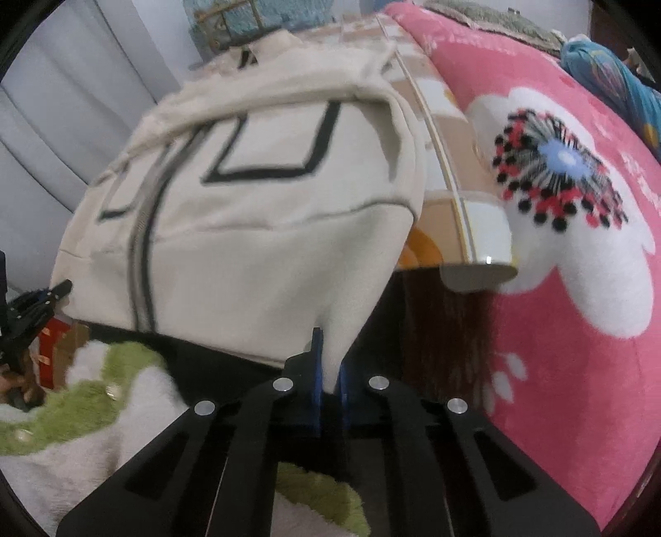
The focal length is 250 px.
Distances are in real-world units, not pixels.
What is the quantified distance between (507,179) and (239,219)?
0.207 metres

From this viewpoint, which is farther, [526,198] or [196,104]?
[196,104]

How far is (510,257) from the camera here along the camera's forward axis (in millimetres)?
114

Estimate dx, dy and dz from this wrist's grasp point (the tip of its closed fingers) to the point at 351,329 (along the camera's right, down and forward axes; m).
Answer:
(0.010, -0.012, -0.017)

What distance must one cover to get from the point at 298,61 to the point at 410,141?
28.4cm

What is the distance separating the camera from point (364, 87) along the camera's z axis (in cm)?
20.2

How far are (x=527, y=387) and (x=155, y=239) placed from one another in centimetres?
31.1

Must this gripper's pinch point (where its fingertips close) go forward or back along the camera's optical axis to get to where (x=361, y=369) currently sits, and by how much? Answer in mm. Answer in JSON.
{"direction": "back", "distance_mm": 41}

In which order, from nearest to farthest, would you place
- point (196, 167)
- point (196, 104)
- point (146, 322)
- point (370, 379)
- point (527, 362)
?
point (370, 379)
point (527, 362)
point (146, 322)
point (196, 167)
point (196, 104)

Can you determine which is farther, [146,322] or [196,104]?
[196,104]

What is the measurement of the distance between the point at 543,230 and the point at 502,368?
3.62 inches

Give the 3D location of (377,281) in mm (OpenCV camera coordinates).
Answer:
(24, 3, 121)

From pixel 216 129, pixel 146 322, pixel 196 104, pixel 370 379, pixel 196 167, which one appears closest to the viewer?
pixel 370 379

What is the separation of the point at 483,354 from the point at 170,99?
66.1 centimetres

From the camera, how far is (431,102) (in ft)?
0.610

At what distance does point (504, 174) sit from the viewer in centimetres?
15.2

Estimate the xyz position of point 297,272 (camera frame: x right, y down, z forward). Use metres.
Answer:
(-0.018, -0.001, 0.149)

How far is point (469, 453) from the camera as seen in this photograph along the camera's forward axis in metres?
0.044

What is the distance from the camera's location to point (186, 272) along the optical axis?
181mm

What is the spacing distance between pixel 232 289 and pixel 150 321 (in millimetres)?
104

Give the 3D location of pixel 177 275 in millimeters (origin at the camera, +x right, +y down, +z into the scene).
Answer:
(-123, 1, 183)

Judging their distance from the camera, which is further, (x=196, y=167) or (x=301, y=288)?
(x=196, y=167)

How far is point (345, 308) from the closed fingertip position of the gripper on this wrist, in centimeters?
2.4

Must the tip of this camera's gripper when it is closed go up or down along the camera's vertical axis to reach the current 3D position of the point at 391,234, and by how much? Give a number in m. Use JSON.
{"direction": "up", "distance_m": 0.057}

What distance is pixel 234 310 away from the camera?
16.0cm

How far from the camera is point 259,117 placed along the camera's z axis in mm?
245

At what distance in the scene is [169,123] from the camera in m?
0.295
